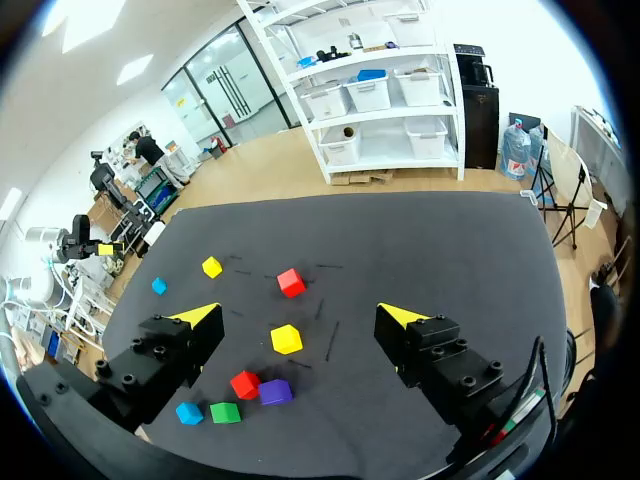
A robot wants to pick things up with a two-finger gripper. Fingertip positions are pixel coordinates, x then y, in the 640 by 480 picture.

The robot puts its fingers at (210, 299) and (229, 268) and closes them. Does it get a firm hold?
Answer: No

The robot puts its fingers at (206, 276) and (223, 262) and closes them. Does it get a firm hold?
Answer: Yes

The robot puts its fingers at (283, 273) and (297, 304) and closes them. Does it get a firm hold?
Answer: Yes

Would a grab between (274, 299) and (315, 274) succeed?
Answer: Yes

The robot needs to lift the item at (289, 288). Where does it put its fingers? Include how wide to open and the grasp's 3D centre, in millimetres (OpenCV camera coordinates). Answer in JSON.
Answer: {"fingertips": [[280, 292], [309, 278]], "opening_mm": 53, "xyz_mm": [-19, 85, 333]}

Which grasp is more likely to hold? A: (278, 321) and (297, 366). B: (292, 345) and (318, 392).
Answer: A

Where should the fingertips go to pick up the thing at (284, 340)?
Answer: [[267, 347], [315, 336]]

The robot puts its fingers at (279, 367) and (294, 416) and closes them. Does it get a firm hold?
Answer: Yes

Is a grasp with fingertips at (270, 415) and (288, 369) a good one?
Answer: Yes

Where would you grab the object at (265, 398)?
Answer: [[274, 373], [287, 413]]

